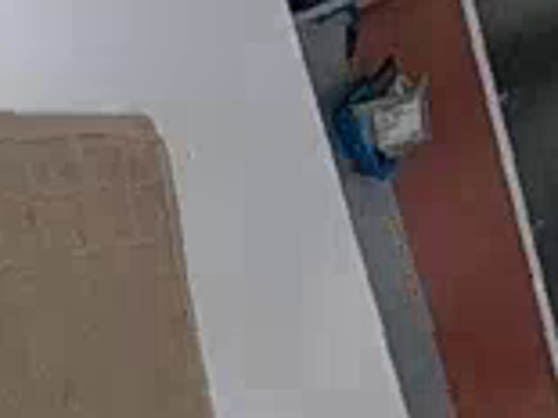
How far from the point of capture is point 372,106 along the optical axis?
2067 mm

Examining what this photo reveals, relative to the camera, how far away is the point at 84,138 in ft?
1.28

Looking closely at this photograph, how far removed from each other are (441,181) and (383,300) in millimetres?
572

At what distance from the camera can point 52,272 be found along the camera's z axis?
14.28 inches

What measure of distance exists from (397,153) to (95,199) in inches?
71.28

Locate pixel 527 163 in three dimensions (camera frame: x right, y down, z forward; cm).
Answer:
(95.4, -17.1, 315.0)

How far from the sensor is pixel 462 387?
2.42 meters

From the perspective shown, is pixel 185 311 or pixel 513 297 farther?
pixel 513 297

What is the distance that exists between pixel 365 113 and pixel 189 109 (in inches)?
64.51

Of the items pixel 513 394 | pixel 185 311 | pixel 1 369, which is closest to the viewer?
pixel 1 369

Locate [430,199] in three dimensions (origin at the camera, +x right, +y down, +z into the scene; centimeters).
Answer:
(45.5, -2.5, 245.5)

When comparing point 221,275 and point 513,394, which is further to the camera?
point 513,394

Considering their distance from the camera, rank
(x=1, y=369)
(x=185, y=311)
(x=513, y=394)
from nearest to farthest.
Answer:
(x=1, y=369)
(x=185, y=311)
(x=513, y=394)

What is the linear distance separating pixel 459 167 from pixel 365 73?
0.58m

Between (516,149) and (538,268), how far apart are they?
46.0 cm

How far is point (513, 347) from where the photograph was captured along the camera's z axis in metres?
2.77

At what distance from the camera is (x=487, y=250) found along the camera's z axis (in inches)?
107.58

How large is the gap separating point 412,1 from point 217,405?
2.32 m

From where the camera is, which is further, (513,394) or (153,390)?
(513,394)

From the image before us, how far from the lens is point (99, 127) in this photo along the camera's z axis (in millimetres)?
400

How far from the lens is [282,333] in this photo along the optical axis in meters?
0.49

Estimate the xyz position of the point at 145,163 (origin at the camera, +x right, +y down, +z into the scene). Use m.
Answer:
(-0.073, -0.024, 0.421)

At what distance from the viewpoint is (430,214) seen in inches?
95.97
